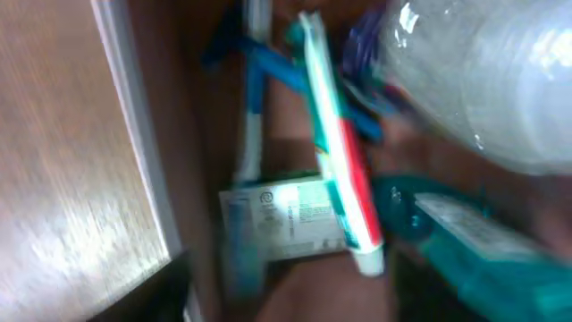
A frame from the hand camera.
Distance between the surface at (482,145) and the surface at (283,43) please 125 mm.
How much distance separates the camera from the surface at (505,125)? 72 mm.
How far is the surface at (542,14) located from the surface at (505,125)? 25 mm.
